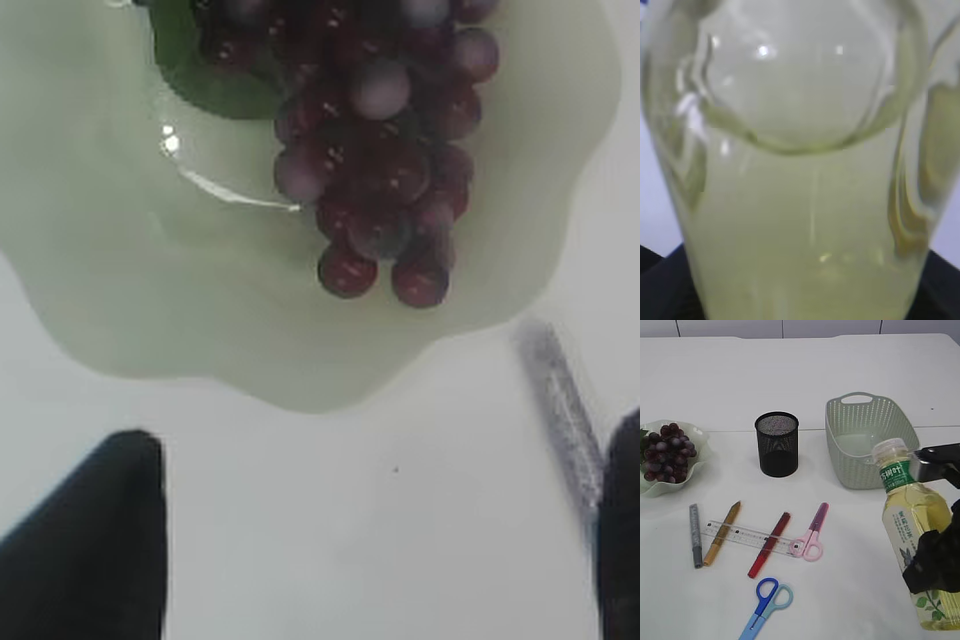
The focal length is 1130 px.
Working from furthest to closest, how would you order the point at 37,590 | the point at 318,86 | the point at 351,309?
the point at 351,309, the point at 318,86, the point at 37,590

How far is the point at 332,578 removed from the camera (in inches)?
15.95

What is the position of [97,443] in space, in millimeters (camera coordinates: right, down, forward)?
(-77, 42, 402)

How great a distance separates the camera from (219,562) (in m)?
0.403

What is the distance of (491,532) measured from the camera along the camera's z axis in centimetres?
40.8

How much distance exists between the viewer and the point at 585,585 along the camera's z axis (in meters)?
0.410

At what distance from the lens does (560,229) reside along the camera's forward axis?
1.155ft

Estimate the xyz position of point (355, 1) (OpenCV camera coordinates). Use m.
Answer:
(0.011, -0.098, 0.341)

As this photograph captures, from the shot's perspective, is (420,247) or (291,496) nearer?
(420,247)

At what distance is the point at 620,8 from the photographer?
409 mm

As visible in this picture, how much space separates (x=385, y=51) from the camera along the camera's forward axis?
13.00 inches

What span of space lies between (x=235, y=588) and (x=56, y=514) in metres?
0.312

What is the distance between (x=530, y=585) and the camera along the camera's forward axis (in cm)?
40.9

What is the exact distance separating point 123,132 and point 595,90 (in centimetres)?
16.3

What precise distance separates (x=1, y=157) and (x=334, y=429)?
14.6 centimetres

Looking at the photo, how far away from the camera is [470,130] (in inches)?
13.82

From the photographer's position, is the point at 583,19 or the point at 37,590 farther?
the point at 583,19

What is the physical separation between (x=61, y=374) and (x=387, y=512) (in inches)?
4.87

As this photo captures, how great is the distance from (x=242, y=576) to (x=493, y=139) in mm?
173

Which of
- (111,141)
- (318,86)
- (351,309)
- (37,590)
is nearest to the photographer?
(37,590)

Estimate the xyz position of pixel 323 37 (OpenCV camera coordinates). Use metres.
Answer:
(0.001, -0.086, 0.341)

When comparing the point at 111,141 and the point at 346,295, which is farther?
the point at 111,141

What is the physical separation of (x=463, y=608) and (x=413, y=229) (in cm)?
14.7
